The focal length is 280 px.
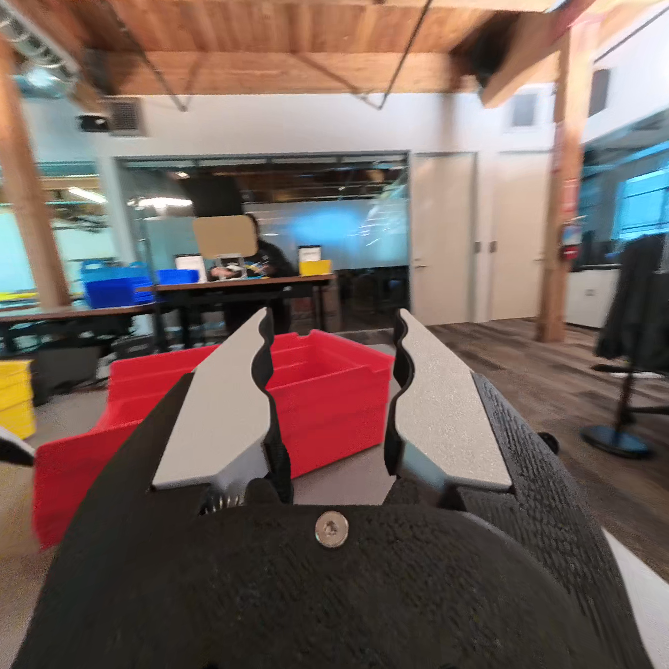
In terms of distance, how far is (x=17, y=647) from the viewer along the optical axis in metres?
0.157

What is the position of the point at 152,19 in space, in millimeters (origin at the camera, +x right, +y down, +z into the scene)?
(-1797, -3104, 2765)

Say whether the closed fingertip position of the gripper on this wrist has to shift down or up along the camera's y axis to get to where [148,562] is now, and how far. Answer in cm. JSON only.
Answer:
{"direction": "down", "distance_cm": 5.1}

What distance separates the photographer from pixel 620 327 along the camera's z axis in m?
1.416

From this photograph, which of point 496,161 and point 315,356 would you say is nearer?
point 315,356

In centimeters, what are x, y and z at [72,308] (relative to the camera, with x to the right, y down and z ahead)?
(-179.2, -17.8, 192.1)

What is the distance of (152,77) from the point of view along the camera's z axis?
10.499 feet

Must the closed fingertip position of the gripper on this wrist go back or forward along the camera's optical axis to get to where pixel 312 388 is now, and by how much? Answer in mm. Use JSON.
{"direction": "forward", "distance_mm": 97}

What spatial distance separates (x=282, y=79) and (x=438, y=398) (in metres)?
4.502

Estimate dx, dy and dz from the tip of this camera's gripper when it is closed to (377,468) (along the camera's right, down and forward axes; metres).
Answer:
(0.043, 0.148, 0.128)

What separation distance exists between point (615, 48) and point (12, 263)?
759.9cm

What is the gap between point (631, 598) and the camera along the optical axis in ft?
0.532

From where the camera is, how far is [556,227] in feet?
9.157

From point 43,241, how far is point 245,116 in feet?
8.409

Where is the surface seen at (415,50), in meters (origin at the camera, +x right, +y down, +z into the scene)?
(0.971, -3.409, 3.363)

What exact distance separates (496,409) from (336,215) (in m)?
4.145

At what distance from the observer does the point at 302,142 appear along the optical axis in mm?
3573

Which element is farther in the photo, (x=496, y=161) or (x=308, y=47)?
(x=496, y=161)

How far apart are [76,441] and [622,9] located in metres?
5.476

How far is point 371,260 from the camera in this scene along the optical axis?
406.0 cm

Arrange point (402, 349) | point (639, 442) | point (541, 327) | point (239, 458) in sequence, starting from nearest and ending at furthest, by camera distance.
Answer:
point (239, 458)
point (402, 349)
point (639, 442)
point (541, 327)

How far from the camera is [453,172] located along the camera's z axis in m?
3.896

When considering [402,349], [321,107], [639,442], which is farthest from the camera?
[321,107]

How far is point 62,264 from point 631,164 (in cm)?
660.5

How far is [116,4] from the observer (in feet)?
8.464

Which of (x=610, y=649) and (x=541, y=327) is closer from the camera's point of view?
(x=610, y=649)

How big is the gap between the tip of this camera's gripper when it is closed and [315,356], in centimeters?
30.5
